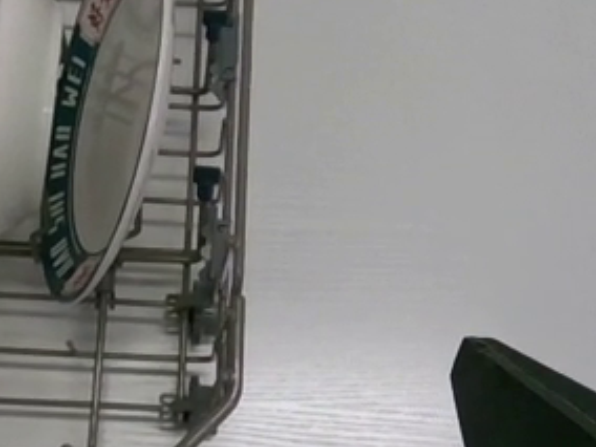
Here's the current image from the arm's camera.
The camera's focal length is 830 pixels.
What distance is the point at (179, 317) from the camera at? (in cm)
That's 45.5 centimetres.
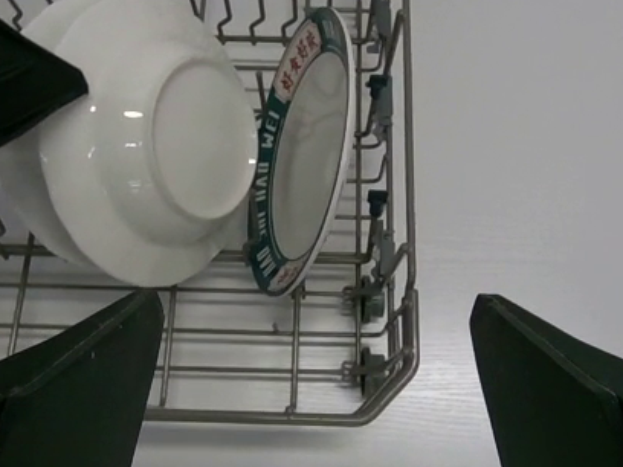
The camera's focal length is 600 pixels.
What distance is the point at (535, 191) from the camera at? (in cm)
That's 49.1 centimetres.
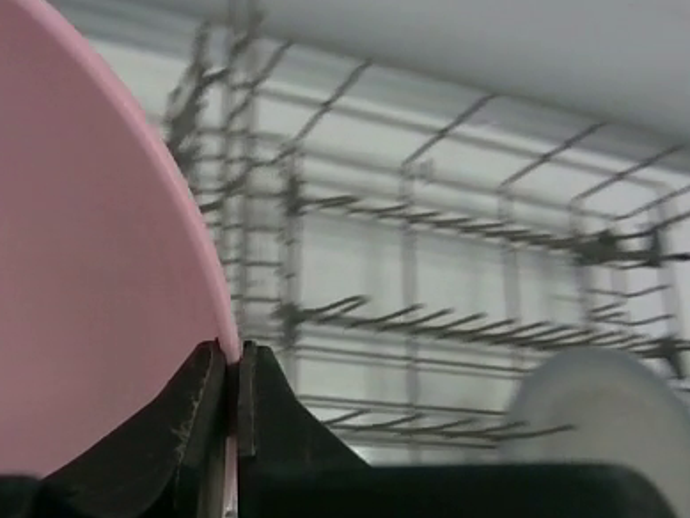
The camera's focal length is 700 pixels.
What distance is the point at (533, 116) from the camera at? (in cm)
That's 78.3 centimetres.
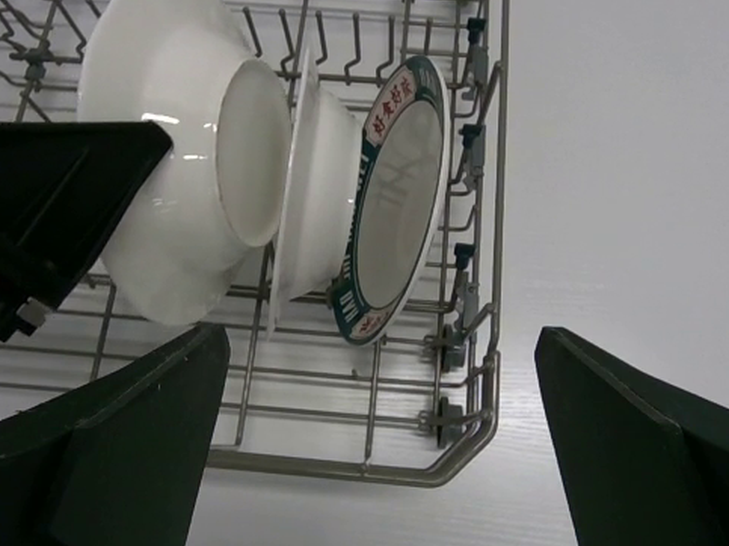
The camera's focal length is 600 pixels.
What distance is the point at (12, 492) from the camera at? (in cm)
That's 6.7 centimetres.
